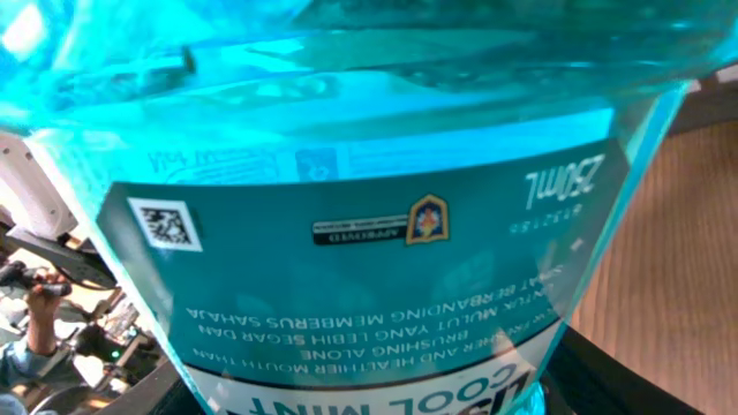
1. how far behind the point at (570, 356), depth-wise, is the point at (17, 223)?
32.4 cm
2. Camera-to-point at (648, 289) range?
25.5 cm
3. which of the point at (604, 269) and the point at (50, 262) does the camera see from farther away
the point at (50, 262)
